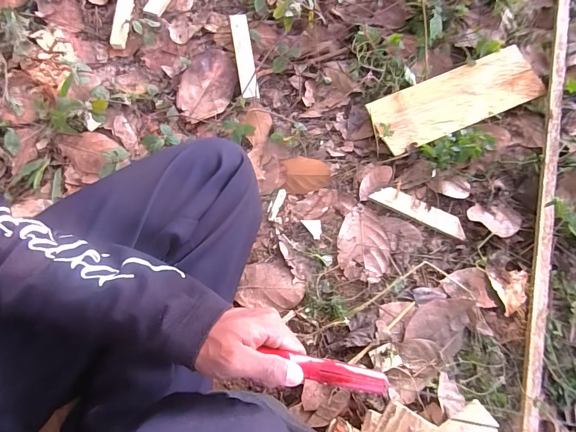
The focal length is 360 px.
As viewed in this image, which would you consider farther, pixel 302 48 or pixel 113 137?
pixel 302 48

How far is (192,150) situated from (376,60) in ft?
1.366

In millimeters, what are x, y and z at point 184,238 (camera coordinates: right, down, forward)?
(-118, 26, 409)

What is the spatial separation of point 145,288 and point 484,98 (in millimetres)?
638

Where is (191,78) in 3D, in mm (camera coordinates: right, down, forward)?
(-180, -256, 671)

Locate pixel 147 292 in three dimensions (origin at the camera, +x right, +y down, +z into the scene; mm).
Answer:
(-125, 68, 320)

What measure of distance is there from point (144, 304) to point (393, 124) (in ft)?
1.660

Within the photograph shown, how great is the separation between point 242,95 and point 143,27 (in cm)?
25.4

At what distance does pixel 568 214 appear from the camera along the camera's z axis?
22.03 inches

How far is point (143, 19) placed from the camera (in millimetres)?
704

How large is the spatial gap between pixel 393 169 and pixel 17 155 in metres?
0.646

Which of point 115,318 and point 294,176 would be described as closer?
point 115,318

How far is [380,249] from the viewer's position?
1.881 feet

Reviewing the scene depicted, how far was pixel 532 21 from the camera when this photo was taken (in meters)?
0.717

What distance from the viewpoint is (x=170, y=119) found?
641 mm

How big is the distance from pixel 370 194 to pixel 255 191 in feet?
0.741

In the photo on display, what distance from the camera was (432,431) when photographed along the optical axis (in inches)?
15.60

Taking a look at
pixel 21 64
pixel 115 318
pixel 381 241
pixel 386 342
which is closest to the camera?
pixel 115 318

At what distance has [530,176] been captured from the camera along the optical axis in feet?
1.995

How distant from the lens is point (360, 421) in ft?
1.619

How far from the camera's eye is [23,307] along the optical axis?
0.309 m

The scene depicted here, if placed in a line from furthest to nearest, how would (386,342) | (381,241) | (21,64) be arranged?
(21,64), (381,241), (386,342)

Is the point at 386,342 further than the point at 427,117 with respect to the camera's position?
No
